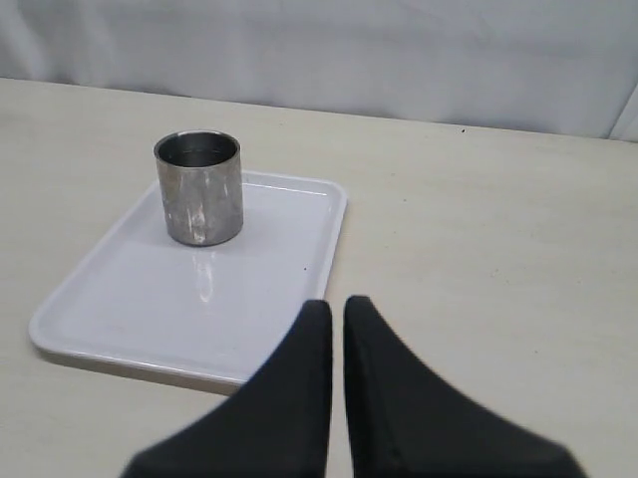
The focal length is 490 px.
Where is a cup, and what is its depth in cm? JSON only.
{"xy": [200, 176], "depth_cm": 39.3}
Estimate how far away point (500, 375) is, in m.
0.335
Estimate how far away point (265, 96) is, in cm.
73.4
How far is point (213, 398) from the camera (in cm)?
30.7
